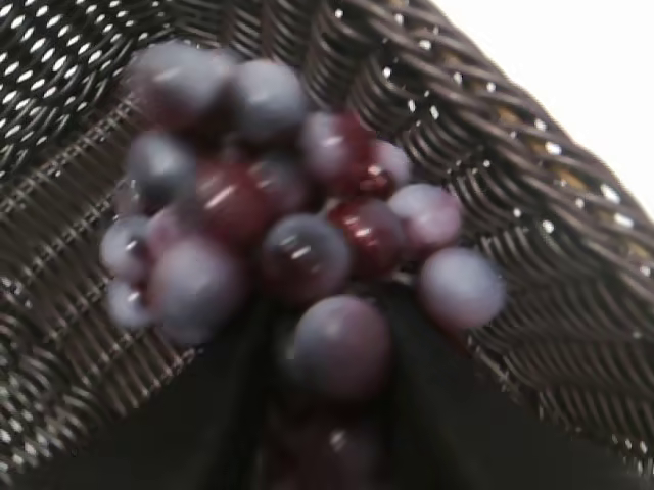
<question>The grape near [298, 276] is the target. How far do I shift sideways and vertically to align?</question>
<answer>Left 0.5 cm and up 2.5 cm</answer>
